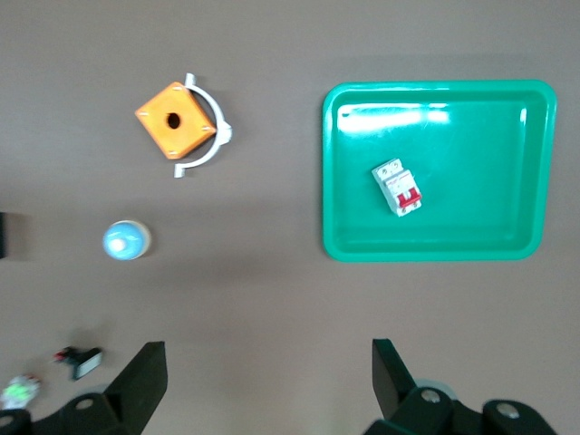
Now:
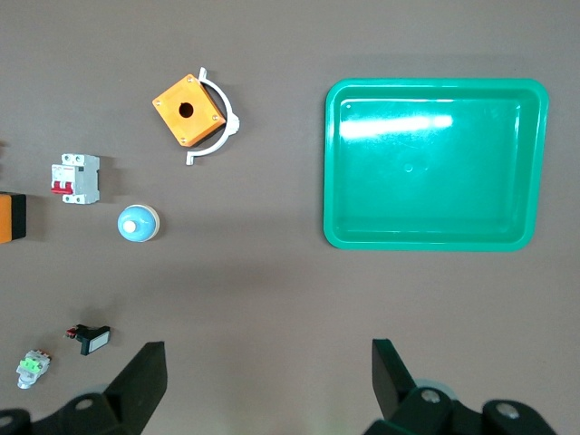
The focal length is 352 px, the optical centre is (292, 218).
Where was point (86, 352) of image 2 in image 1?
[78, 376]
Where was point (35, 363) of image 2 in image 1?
[24, 389]
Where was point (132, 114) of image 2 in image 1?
[116, 124]
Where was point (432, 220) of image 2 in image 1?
[436, 229]
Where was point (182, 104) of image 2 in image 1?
[169, 114]
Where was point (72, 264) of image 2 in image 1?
[58, 284]
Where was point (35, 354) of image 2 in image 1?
[24, 379]
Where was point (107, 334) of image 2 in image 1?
[98, 356]
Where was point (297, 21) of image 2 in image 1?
[290, 21]
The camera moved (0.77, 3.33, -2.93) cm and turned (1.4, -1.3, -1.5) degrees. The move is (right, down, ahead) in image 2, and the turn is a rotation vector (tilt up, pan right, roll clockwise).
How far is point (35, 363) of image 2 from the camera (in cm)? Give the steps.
Match in image 1: (24, 389)
Lens distortion: small
With the camera's turn undone = (24, 389) rotated by (-1.4, 1.3, 1.5) degrees = (29, 390)
Shift in y = 390 - 363 = 27 px
Pixels from centre = 390 - 218 = 172 px
Depth = (focal length · move down - pixels from centre · move ahead) / shift = (352 · 3.33 - 172 · (-2.93)) / 27 = (1172.16 - (-503.96)) / 27 = 1676.12 / 27 = 62.1 cm
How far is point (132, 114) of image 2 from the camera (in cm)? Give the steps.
Match in image 1: (116, 124)
Lens distortion: small
With the camera's turn undone = (116, 124) rotated by (-1.4, 1.3, 1.5) degrees = (129, 130)
Shift in y = 130 - 114 = 16 px
Pixels from centre = 130 - 218 = -88 px
Depth = (focal length · move down - pixels from centre · move ahead) / shift = (352 · 3.33 - (-88) · (-2.93)) / 16 = (1172.16 - 257.84) / 16 = 914.32 / 16 = 57.1 cm
